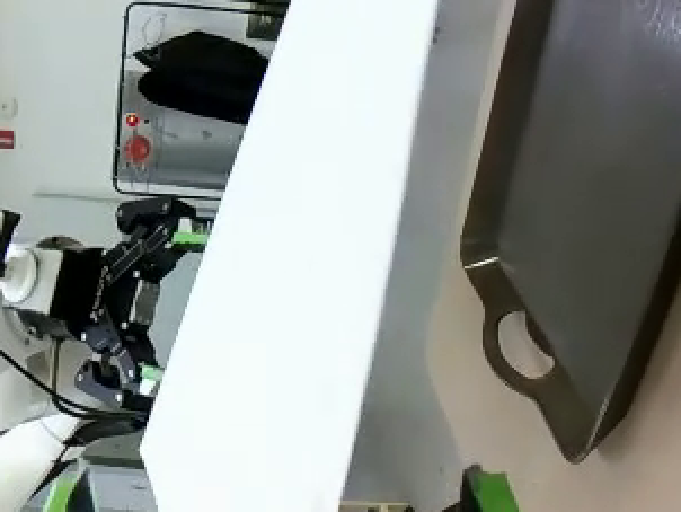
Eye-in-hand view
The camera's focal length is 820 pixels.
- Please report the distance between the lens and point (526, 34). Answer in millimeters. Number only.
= 621
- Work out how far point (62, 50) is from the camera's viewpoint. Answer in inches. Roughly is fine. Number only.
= 153
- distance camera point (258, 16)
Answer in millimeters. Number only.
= 3881
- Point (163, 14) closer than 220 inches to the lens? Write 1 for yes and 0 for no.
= 1
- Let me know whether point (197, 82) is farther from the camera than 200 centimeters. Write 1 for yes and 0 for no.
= 1
